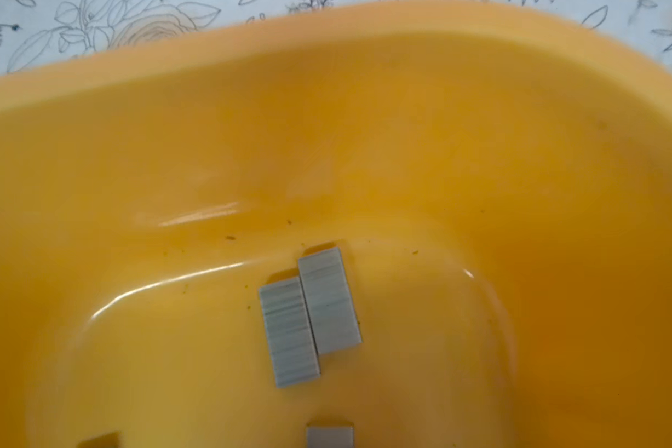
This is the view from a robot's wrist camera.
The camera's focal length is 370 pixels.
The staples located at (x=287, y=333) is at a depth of 102 mm.
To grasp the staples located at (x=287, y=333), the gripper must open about 12 mm.
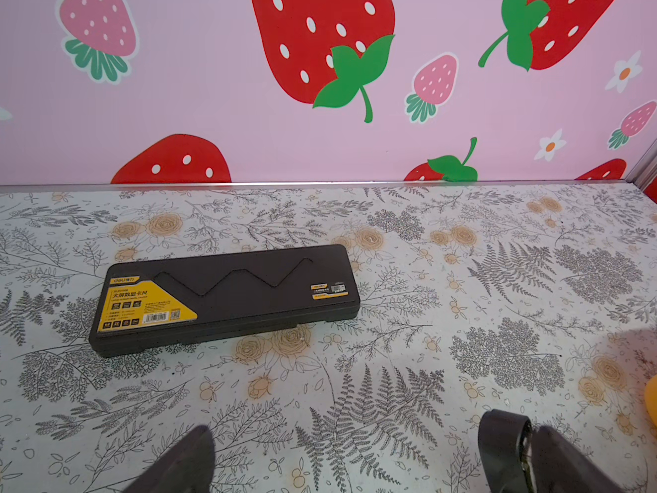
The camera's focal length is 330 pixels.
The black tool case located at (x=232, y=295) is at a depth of 343 mm.
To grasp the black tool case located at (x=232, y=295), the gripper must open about 91 mm.
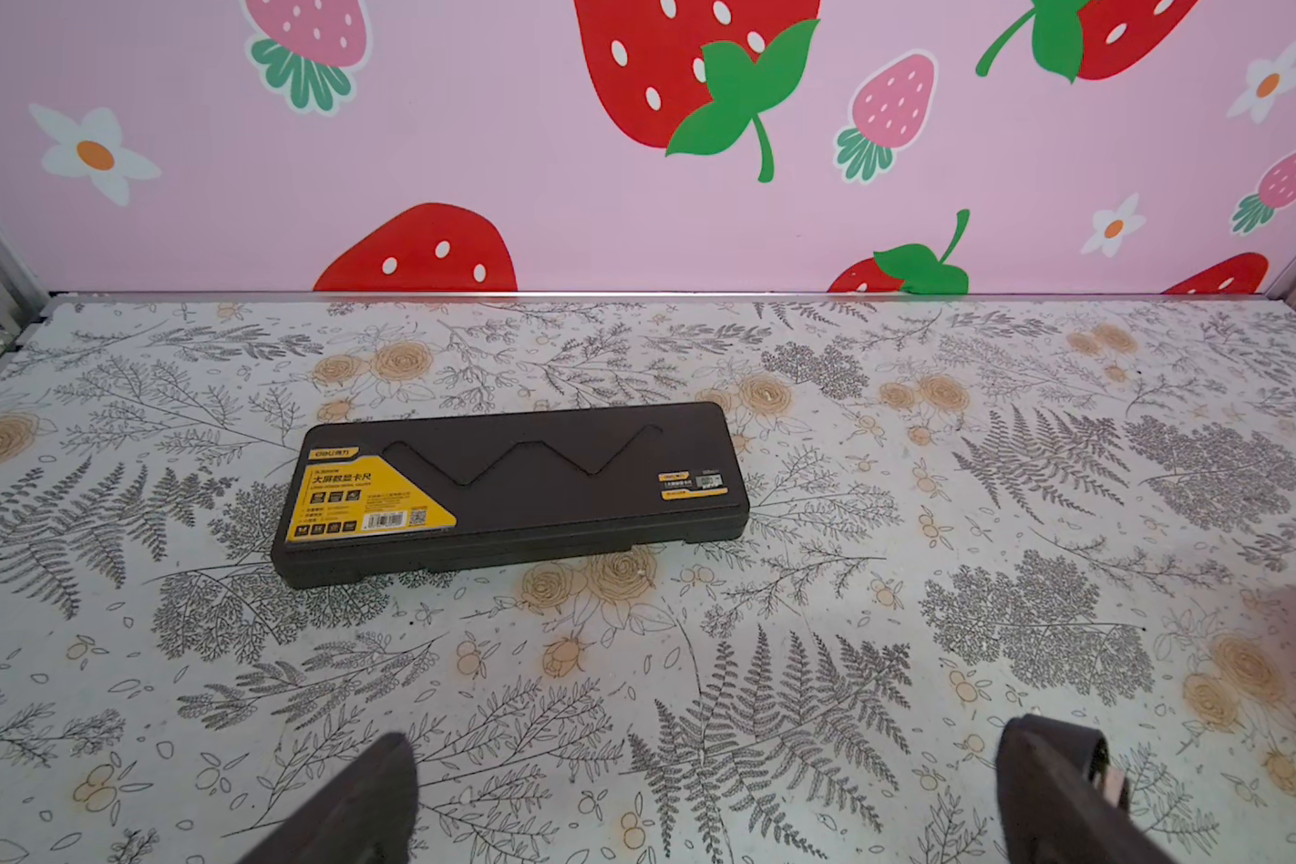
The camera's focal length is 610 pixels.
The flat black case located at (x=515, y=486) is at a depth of 346 mm.
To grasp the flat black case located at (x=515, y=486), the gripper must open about 89 mm.
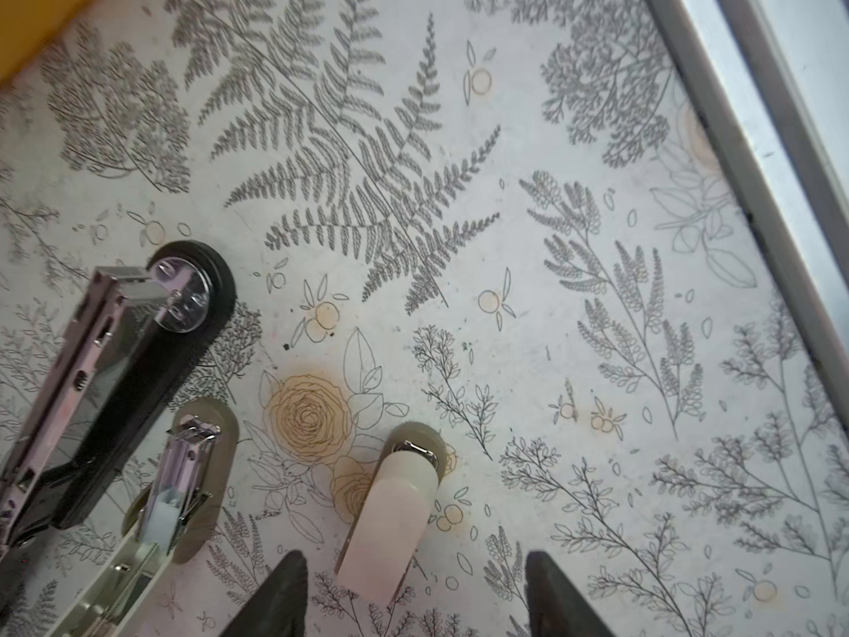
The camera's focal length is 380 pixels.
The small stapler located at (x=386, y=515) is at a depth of 126 mm.
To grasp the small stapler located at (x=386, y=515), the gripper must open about 22 mm.
